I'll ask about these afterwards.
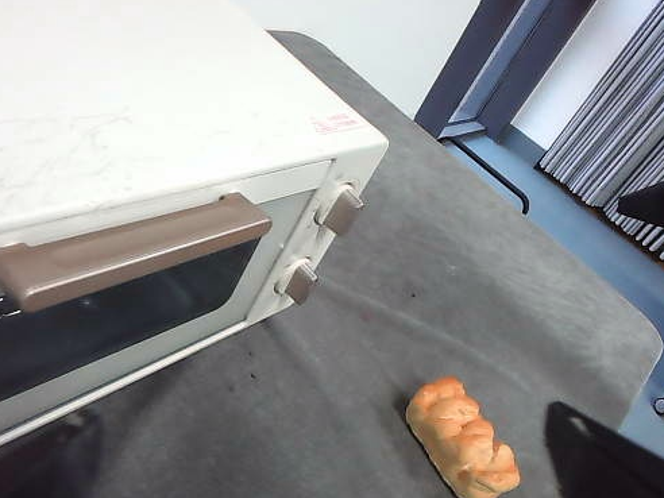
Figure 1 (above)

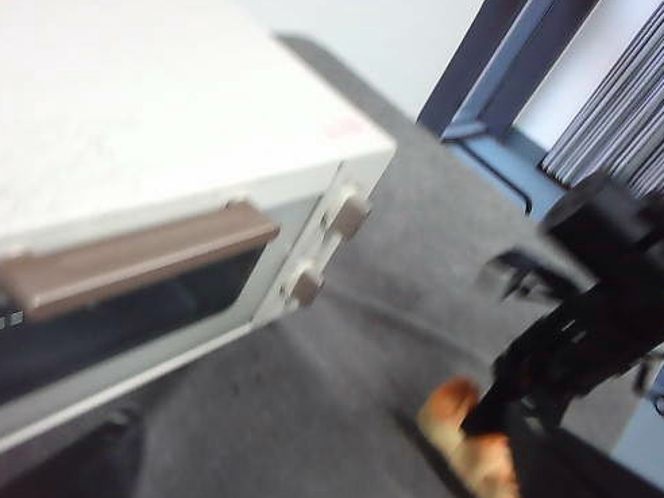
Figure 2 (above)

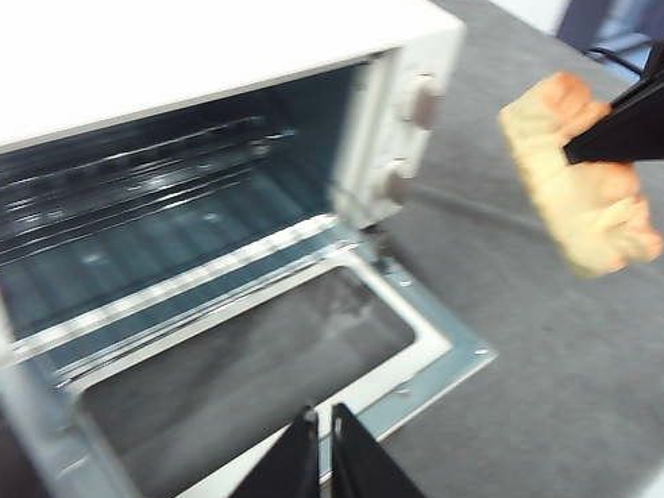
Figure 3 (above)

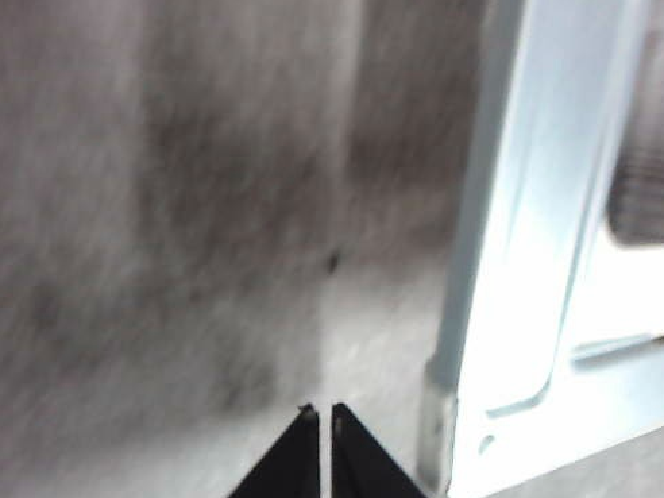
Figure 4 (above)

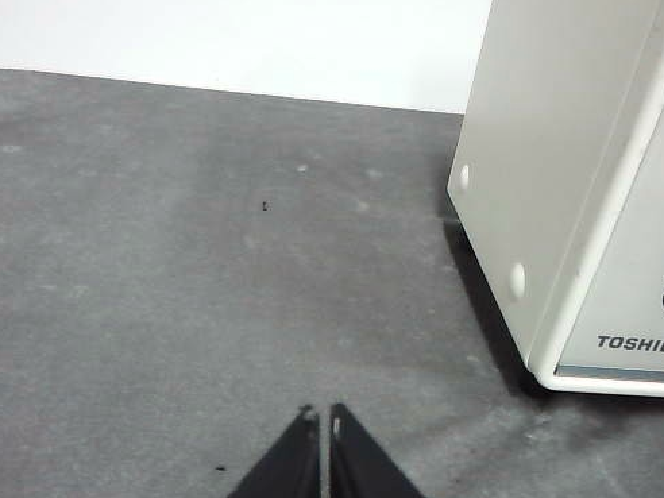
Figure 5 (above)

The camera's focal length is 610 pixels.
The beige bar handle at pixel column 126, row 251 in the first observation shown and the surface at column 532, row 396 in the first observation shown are 510 millimeters apart.
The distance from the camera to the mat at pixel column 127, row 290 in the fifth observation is 349 millimeters.
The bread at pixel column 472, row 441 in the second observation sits 466 millimeters from the camera.
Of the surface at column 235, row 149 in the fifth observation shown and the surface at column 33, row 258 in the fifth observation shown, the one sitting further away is the surface at column 235, row 149 in the fifth observation shown.
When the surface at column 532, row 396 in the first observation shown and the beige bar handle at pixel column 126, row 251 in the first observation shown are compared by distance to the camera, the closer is the beige bar handle at pixel column 126, row 251 in the first observation shown.
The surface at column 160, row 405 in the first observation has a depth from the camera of 434 millimeters.
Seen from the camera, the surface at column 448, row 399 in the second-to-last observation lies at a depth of 96 millimeters.
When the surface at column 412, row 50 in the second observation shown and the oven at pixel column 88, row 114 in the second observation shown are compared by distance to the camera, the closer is the oven at pixel column 88, row 114 in the second observation shown.
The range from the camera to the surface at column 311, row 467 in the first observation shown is 453 millimeters.
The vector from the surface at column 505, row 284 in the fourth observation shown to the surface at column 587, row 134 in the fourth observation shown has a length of 27 millimeters.
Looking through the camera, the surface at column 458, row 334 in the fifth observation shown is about 349 millimeters away.
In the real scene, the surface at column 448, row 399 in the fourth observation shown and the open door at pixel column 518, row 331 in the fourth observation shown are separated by 17 millimeters, point to point.
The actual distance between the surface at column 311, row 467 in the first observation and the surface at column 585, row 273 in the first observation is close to 621 millimeters.
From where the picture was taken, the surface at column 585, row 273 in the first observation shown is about 918 millimeters away.
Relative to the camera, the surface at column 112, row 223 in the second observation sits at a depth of 256 millimeters.
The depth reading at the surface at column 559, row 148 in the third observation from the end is 277 millimeters.
